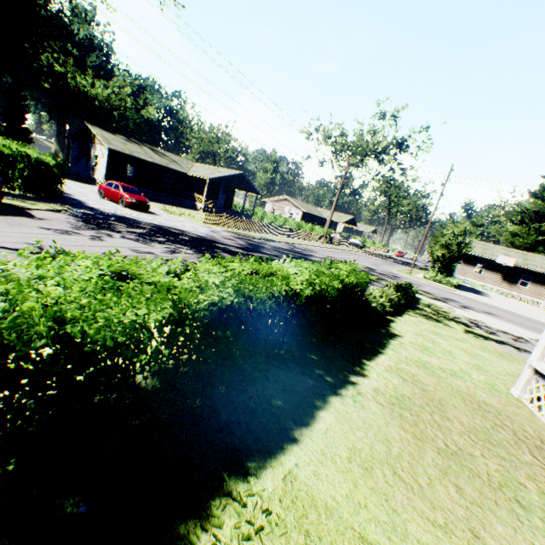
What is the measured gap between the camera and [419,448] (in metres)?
4.04

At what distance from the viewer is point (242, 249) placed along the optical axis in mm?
16625

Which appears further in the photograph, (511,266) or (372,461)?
(511,266)

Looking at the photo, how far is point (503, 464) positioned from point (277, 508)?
3.89 m

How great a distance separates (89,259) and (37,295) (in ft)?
2.88

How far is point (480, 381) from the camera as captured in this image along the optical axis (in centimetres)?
704

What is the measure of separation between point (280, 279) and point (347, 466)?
2619 mm

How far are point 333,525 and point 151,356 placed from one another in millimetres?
2420

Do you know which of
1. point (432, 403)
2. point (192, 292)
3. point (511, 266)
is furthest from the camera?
point (511, 266)

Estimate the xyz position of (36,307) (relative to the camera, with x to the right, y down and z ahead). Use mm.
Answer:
(-1540, 230, 1776)

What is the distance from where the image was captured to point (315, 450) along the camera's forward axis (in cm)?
349

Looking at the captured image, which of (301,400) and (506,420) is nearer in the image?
(301,400)

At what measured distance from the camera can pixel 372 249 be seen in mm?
65250

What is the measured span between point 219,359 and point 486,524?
3.61 metres

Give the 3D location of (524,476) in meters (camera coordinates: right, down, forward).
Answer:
(3.77, 3.05, 4.07)

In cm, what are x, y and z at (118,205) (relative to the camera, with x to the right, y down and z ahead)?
(-1180, -513, 2092)

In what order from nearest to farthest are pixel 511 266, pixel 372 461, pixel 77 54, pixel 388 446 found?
pixel 372 461, pixel 388 446, pixel 511 266, pixel 77 54

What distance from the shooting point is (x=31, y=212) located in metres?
11.4

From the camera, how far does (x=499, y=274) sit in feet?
121

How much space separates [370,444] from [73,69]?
77.3 meters

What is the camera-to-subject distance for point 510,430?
17.0 feet

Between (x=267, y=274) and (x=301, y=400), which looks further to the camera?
(x=267, y=274)

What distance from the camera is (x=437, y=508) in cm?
315
